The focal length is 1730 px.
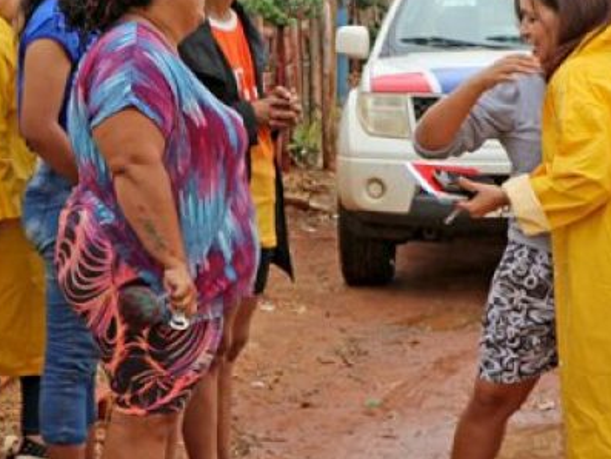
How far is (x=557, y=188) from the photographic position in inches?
181

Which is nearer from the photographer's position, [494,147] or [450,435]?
[450,435]

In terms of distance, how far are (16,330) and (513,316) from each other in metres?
1.80

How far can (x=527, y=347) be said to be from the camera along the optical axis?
5.02 metres

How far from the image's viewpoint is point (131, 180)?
4378 millimetres

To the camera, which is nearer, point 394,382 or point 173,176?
point 173,176

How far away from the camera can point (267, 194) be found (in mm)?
5659

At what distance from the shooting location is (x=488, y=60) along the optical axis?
32.9 feet

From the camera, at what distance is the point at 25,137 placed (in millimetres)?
5251

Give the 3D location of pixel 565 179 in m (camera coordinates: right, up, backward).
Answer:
(0.69, 0.13, -4.59)

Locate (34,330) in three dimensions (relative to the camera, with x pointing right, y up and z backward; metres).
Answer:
(-0.93, -0.35, -5.94)

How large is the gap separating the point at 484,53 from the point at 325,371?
8.91 feet

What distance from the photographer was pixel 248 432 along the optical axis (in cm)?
725

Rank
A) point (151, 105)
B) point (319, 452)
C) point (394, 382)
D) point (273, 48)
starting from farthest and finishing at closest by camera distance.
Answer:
point (273, 48), point (394, 382), point (319, 452), point (151, 105)

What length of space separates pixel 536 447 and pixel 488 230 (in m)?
3.59

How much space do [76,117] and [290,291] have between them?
19.9ft

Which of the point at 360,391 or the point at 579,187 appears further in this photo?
the point at 360,391

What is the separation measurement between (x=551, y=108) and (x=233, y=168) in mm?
887

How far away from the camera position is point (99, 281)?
4.54m

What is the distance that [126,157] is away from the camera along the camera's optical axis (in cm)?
438

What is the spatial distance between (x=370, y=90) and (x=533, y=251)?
514 centimetres

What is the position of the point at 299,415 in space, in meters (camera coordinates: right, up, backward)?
(-0.03, -0.81, -7.61)

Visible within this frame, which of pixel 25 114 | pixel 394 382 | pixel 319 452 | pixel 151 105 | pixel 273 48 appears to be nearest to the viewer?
pixel 151 105
